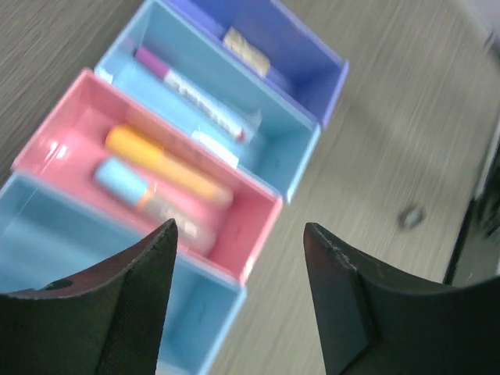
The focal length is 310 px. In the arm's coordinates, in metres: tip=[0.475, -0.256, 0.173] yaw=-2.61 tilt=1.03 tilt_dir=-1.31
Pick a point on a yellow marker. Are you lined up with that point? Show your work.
Yellow marker: at (126, 142)
Spot straight below the gripper: (184, 223)
Error right in the picture ≈ -0.049 m
Error up in the picture ≈ 0.066 m
Picture right, in the arm's axes = (cos(yaw), sin(yaw)) = (cos(-2.61), sin(-2.61)) = (-0.862, -0.507)
Picture up, in the arm's axes = (-sin(yaw), cos(yaw)) = (0.507, -0.862)
Move = error right × picture right + error up × picture up = -0.049 × (-0.862, -0.507) + 0.066 × (0.507, -0.862) = (0.076, -0.032) m
Target = tip + move = (0.475, -0.256) + (0.076, -0.032) = (0.551, -0.288) m
Length of the move = √(0.076² + (-0.032)²) = 0.082 m
Lined up (within 0.02 m)? 0.082 ≥ 0.02, so no
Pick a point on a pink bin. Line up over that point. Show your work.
Pink bin: at (63, 154)
Spot straight below the gripper: (184, 223)
Error right in the picture ≈ -0.096 m
Error up in the picture ≈ 0.056 m
Picture right, in the arm's axes = (cos(yaw), sin(yaw)) = (cos(-2.61), sin(-2.61)) = (-0.862, -0.507)
Picture up, in the arm's axes = (-sin(yaw), cos(yaw)) = (0.507, -0.862)
Move = error right × picture right + error up × picture up = -0.096 × (-0.862, -0.507) + 0.056 × (0.507, -0.862) = (0.111, 0.000) m
Target = tip + move = (0.475, -0.256) + (0.111, 0.000) = (0.586, -0.256) m
Length of the move = √(0.111² + 0.000²) = 0.111 m
Lined up before the move (within 0.02 m)? 0.111 ≥ 0.02, so no
